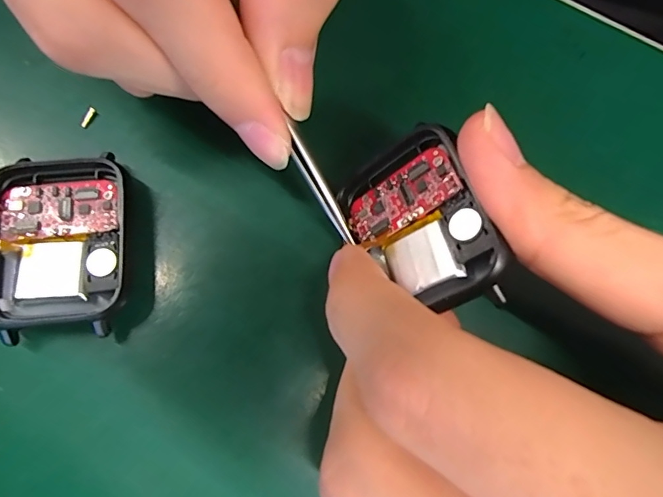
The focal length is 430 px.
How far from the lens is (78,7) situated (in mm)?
81

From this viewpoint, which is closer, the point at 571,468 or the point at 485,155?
the point at 571,468

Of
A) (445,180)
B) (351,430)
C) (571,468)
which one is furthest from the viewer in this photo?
(445,180)

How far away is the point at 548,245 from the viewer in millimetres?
83

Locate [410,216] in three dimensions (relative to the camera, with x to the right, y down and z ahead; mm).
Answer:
(20, -8, 108)

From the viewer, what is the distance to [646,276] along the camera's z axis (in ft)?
0.261

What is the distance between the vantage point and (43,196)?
11.2 cm

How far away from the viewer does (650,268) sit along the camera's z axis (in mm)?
80

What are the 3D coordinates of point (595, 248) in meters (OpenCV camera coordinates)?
(0.049, 0.000, 0.082)

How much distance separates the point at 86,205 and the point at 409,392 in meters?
0.098

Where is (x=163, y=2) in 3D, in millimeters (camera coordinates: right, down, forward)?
(-32, -47, 81)

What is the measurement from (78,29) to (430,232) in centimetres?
8.6

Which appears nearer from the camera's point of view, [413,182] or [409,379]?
[409,379]

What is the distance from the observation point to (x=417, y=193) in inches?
4.21

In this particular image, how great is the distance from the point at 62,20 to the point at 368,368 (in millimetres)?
86

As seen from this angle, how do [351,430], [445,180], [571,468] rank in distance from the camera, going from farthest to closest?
[445,180] → [351,430] → [571,468]

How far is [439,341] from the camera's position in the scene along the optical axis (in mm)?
63

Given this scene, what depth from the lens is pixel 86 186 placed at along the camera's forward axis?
114 mm

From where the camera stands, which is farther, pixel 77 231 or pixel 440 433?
pixel 77 231

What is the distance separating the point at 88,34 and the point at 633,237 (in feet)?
0.365

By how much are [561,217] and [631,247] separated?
13mm

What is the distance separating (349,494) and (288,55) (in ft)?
0.295

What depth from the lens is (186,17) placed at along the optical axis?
0.084 meters
